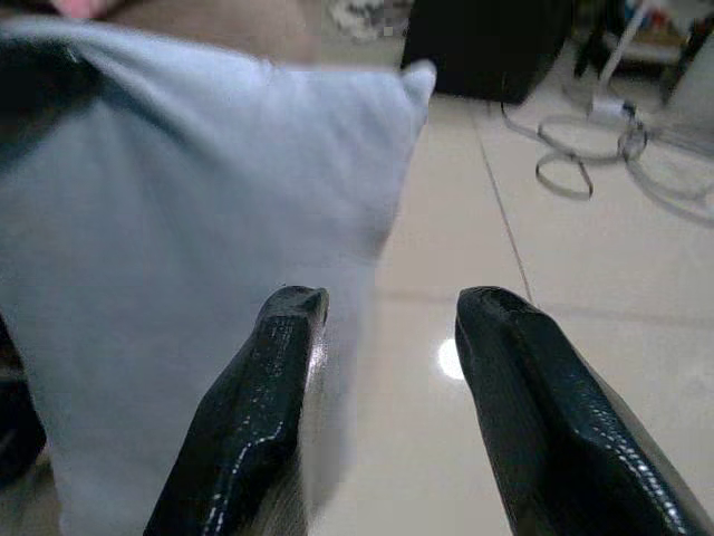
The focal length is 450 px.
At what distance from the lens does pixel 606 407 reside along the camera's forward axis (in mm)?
61

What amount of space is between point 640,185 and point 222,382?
125.8 cm

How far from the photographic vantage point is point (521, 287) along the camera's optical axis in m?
0.834

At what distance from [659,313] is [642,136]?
25.77 inches

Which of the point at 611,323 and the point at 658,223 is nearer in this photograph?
the point at 611,323

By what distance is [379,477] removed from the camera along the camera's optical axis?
0.575 m

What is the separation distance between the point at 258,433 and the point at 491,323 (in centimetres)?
4.5

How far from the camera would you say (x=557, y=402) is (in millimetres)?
61

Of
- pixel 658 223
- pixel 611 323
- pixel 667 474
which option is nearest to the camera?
pixel 667 474

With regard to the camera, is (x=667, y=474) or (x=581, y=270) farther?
(x=581, y=270)

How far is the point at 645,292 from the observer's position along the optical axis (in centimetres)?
86.1

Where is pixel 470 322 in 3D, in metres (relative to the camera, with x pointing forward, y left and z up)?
(0.093, -0.023, -0.012)

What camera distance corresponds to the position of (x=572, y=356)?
0.220ft

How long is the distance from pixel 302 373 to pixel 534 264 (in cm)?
88.1

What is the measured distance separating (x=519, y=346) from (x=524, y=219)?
94.9cm

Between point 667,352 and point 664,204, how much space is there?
424 millimetres

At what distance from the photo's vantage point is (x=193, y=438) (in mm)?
61

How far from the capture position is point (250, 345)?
71mm

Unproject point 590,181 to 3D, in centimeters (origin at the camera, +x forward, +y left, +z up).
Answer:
(107.8, -55.7, 19.5)

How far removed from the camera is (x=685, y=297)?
865 mm

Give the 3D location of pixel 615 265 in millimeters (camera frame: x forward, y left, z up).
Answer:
(896, -512, -3)

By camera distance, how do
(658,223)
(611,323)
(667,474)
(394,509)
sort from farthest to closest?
(658,223) → (611,323) → (394,509) → (667,474)

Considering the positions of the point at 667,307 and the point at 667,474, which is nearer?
the point at 667,474
